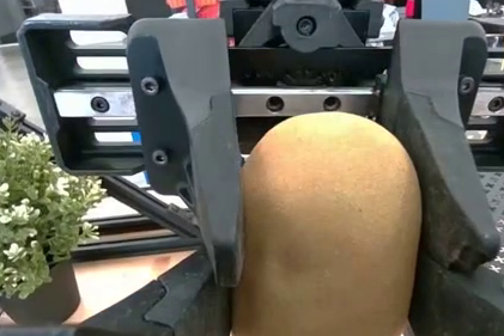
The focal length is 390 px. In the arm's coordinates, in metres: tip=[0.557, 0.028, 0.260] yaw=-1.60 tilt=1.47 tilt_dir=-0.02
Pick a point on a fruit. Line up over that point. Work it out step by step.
Fruit: pixel (329, 238)
Spot straight below the gripper: (313, 246)
Gap right in the picture ≈ 0.003 m
Gap up in the picture ≈ -0.022 m, after correcting for the viewing angle (in raw pixels, the point is above the landing spot)
Picture right, in the arm's axes = (cos(yaw), sin(yaw)) = (cos(-1.60), sin(-1.60)) = (-0.029, -1.000)
Picture up, in the arm's axes = (-sin(yaw), cos(yaw)) = (1.000, -0.029)
Move = gap right × picture right + gap up × picture up = 0.003 × (-0.029, -1.000) + (-0.022) × (1.000, -0.029) = (-0.022, -0.002) m
New position = tip + move = (0.557, 0.028) + (-0.022, -0.002) = (0.535, 0.026) m
Distance to move = √((-0.022)² + (-0.002)²) = 0.022 m
Lined up already (within 0.02 m)? 0.022 ≥ 0.02, so no
